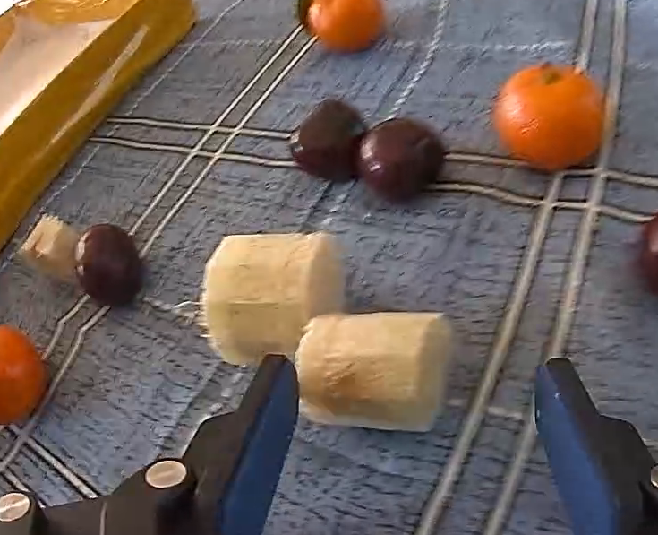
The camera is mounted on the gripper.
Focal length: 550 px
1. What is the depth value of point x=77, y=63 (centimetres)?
25.5
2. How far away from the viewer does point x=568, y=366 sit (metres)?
0.103
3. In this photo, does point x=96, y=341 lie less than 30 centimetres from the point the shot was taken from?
yes
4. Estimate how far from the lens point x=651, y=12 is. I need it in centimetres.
20.3
